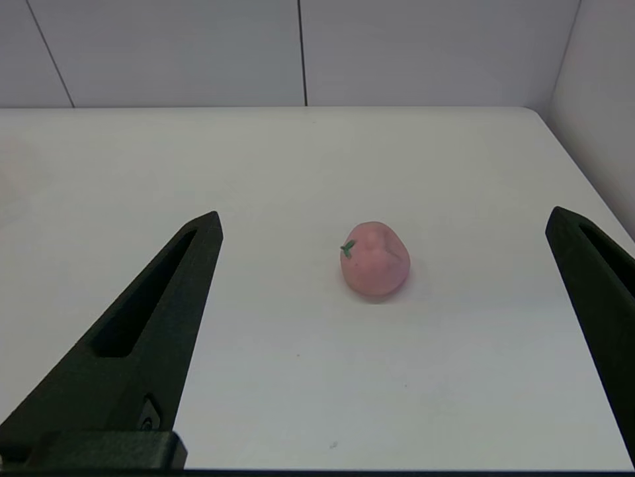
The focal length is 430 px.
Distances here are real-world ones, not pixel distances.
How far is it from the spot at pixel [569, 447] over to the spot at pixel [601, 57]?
Approximately 60.2 centimeters.

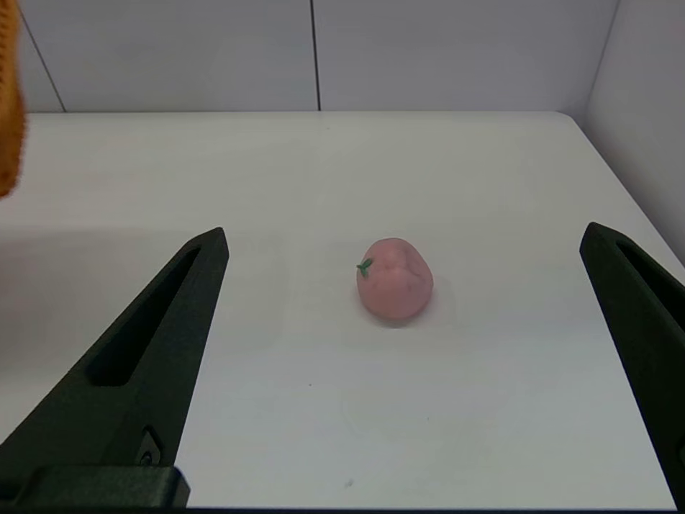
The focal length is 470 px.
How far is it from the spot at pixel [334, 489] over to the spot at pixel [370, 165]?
Approximately 46.8 centimeters.

